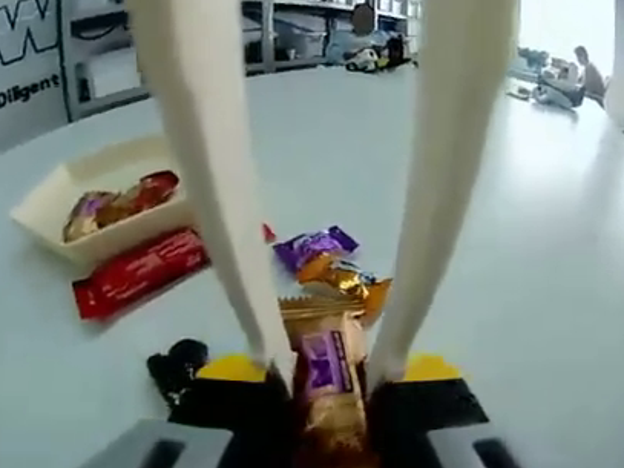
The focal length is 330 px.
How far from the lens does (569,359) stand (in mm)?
107

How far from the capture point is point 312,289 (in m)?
0.159

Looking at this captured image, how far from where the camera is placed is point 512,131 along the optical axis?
1.372ft

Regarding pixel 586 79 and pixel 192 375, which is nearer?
pixel 192 375

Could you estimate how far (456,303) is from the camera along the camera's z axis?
0.150 m

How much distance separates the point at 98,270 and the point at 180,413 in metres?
0.118

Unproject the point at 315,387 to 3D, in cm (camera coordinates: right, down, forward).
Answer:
(0.1, 5.0, 9.8)

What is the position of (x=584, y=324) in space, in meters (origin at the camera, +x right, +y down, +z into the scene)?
(0.143, 0.052, 0.121)

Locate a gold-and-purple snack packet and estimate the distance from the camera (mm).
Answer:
(328, 413), 92 mm

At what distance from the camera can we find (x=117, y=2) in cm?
131.8

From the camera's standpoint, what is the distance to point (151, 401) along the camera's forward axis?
0.356ft

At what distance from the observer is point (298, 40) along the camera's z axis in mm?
2403

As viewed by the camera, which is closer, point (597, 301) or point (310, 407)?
point (310, 407)

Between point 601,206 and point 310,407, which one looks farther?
point 601,206

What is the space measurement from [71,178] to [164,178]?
0.427 ft

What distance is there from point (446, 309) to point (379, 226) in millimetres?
80

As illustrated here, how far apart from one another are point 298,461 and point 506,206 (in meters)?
0.234

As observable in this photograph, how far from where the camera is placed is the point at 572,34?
267.2 centimetres
